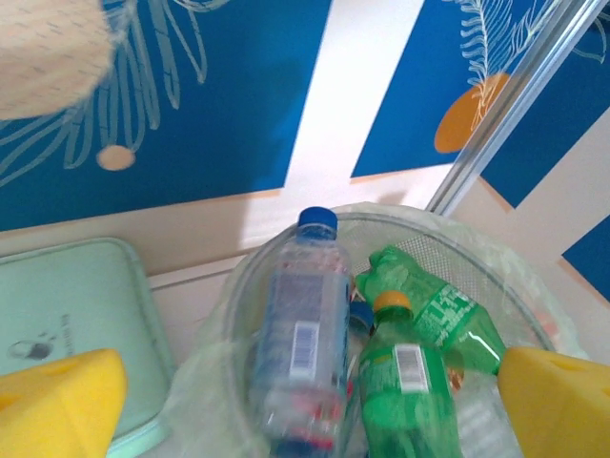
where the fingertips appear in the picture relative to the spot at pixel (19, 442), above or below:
Above
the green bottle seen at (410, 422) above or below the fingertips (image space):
Below
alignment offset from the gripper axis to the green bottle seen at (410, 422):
Right 6.1 centimeters, down 12.9 centimeters
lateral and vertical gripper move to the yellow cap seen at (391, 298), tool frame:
Right 6.7 centimeters, down 11.2 centimeters
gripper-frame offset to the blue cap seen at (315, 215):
Right 0.5 centimeters, down 4.9 centimeters, forward 20.8 centimeters
